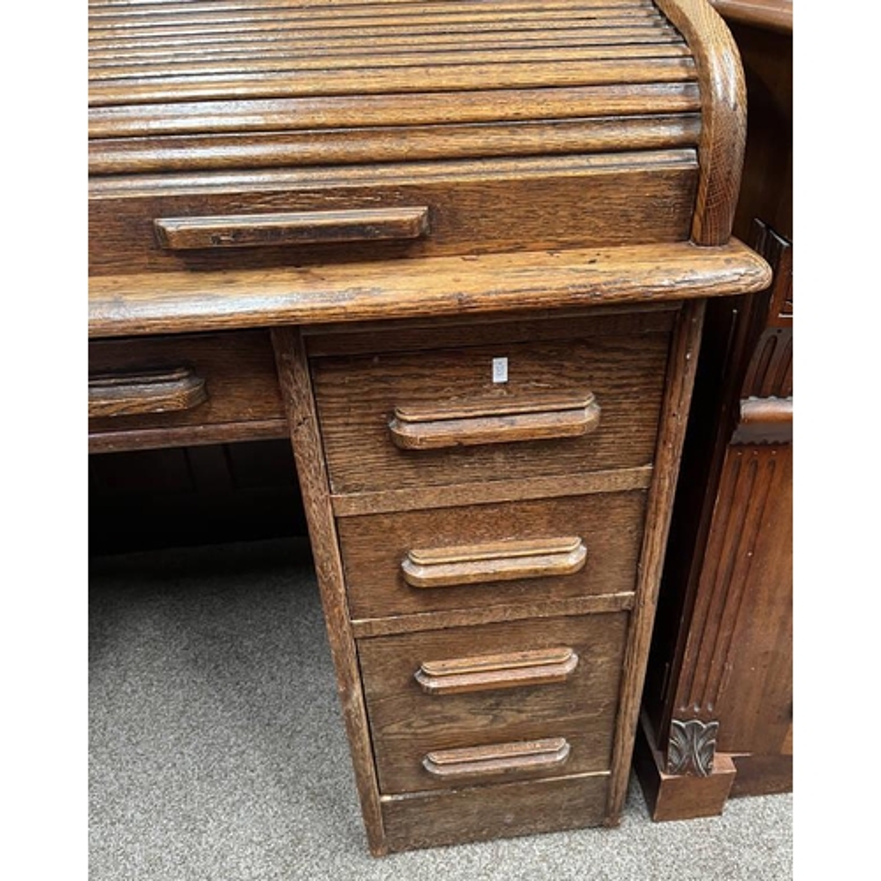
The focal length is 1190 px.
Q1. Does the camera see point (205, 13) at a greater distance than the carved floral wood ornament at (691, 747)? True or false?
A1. false

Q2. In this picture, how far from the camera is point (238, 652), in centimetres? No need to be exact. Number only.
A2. 247

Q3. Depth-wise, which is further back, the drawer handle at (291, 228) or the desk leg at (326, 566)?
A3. desk leg

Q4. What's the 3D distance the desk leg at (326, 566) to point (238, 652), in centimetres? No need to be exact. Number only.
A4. 101

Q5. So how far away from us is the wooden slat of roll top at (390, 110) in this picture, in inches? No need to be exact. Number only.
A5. 51

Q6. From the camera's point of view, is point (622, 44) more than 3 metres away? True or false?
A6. false

